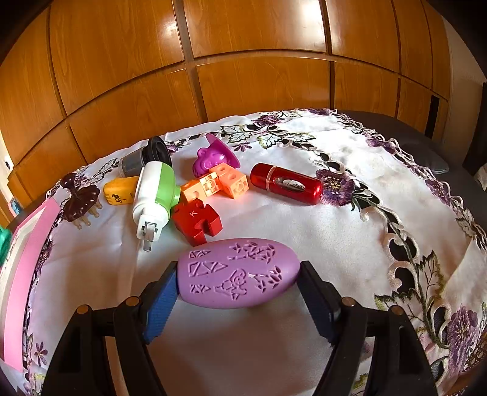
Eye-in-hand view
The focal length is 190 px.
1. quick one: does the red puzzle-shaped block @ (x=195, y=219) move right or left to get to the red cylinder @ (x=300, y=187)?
right
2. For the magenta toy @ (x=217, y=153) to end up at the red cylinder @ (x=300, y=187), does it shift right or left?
right
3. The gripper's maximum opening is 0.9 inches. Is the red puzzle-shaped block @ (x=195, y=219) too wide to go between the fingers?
Yes
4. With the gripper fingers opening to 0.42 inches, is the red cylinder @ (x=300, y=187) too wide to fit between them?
Yes
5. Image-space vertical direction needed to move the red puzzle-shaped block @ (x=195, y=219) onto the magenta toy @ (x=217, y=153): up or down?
up
